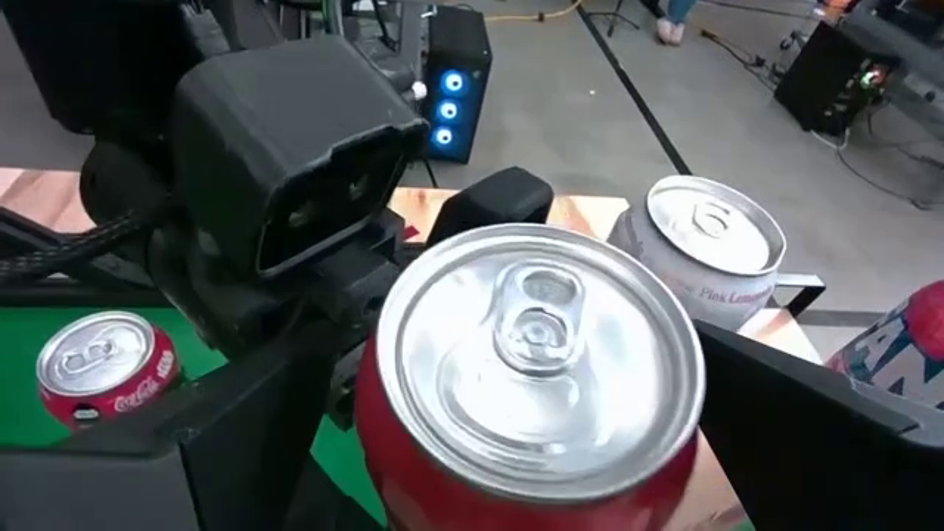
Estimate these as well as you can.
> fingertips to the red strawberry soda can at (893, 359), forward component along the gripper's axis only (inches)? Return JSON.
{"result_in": 2.9}
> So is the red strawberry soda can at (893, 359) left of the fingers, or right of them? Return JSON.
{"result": "right"}
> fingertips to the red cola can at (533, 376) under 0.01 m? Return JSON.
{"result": false}
